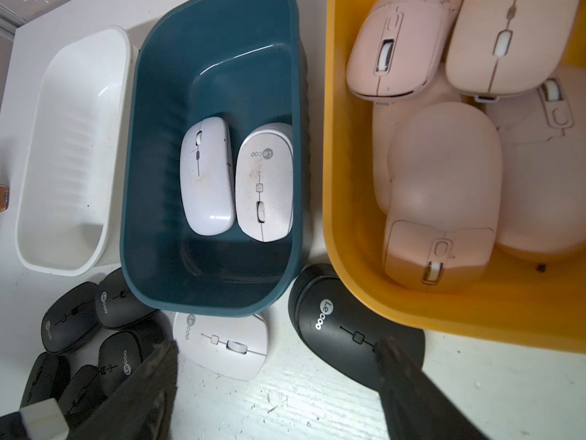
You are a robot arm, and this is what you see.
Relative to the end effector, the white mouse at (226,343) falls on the left.
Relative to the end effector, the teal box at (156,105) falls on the left.
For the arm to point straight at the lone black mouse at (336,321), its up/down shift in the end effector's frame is 61 mm down.
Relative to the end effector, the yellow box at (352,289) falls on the right.
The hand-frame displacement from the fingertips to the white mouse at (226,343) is 44 mm left, 106 mm down and 84 mm forward.
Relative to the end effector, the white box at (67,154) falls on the left.
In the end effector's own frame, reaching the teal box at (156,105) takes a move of 124 mm left, 51 mm up and 213 mm forward.
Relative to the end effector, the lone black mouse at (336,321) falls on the right.
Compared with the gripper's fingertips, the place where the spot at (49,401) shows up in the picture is lower.
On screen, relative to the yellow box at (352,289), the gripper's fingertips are lower.
